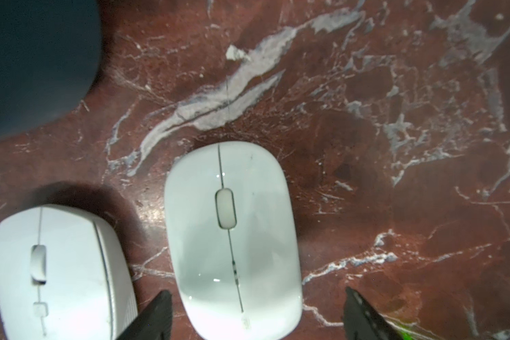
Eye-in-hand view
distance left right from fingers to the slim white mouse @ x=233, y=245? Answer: Left: 1cm.
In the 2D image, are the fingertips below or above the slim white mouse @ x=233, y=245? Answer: Below.
